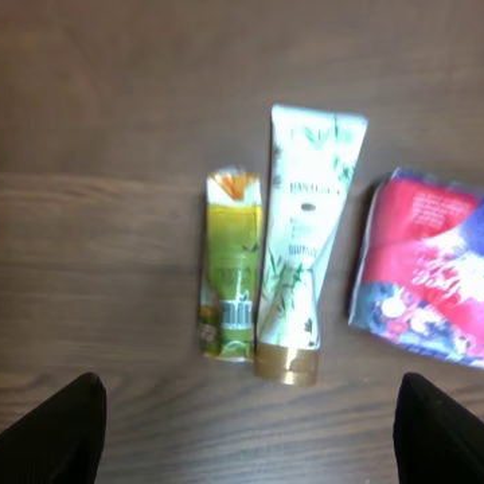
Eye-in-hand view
Question: How far left/right must the TCP travel to sit in line with the packet at 453,274? Use cm. Tell me briefly.
Answer: Best guess: 14.8 centimeters to the right.

Question: What's the along-axis gap between the gripper tips and the packet at 453,274? Use cm. Tell me briefly.
Answer: 19.2 centimeters more.

